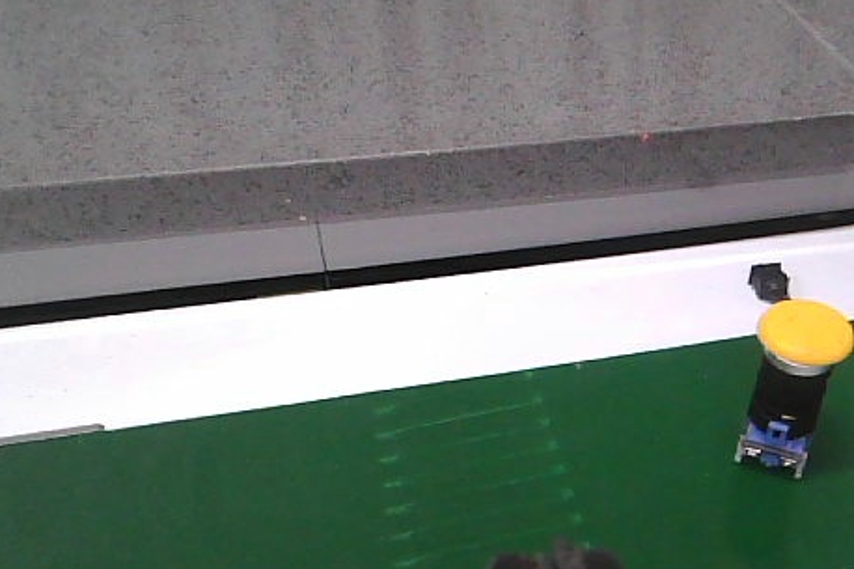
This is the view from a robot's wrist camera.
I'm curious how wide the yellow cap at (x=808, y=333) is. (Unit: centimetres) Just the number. 3.6
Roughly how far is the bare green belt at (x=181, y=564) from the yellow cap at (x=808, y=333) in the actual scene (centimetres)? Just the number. 26.8
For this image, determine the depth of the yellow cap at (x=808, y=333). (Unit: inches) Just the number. 14.3
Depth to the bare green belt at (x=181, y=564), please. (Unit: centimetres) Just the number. 37.1
